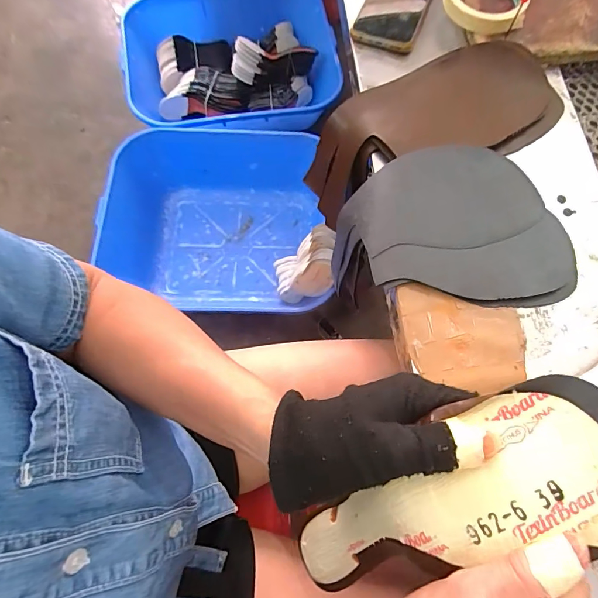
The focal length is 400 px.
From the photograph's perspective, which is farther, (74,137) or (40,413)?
(74,137)

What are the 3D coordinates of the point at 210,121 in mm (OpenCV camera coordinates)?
(-232, -481, 1170)

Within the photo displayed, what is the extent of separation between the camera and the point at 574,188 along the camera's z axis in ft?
1.280

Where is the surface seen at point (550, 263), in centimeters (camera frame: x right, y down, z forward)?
(24.1, -3.4, 35.7)

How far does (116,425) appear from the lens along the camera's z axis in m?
0.248

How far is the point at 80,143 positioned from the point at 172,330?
4.444ft

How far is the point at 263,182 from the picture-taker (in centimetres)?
123.5

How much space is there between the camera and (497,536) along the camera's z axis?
0.560 feet

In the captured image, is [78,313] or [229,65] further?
[229,65]

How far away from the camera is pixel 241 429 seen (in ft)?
0.766

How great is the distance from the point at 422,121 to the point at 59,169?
136.4 cm

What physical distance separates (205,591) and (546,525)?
0.291 meters

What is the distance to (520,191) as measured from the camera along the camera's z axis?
15.25 inches

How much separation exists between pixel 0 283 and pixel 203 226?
40.31 inches

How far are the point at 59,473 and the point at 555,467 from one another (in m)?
0.235

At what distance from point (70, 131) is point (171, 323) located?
1368mm

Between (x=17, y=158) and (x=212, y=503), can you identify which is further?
(x=17, y=158)

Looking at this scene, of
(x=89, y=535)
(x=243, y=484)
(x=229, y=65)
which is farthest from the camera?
(x=229, y=65)

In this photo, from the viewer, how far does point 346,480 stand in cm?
19.7

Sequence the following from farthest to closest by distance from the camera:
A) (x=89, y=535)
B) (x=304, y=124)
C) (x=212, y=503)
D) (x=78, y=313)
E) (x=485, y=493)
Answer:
(x=304, y=124) > (x=212, y=503) > (x=78, y=313) > (x=89, y=535) > (x=485, y=493)

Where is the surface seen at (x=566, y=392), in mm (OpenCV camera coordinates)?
(129, 45, 174)

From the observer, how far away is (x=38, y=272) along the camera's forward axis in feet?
0.855

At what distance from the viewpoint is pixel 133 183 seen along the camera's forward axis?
3.973 feet
